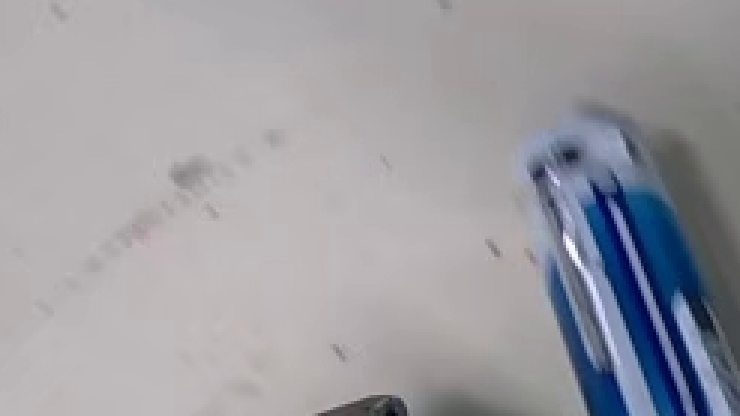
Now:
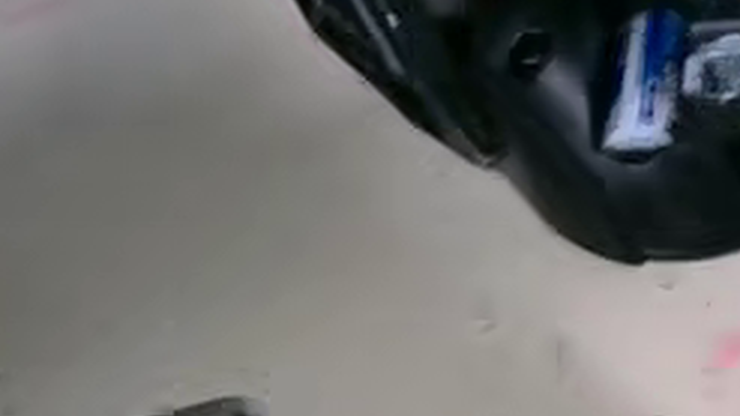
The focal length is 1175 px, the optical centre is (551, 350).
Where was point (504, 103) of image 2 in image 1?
out of view
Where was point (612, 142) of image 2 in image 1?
out of view
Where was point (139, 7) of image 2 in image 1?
out of view
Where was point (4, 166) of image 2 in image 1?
out of view
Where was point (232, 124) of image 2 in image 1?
out of view
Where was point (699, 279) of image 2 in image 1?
out of view
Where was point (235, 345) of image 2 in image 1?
out of view
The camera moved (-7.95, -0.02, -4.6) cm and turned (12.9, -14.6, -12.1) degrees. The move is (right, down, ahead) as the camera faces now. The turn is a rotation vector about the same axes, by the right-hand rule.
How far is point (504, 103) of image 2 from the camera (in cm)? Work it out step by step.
Match in image 1: out of view, so can't triangulate
Depth ≈ 21.3 cm
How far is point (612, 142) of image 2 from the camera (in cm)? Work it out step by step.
Match in image 1: out of view, so can't triangulate
Depth ≈ 20.1 cm
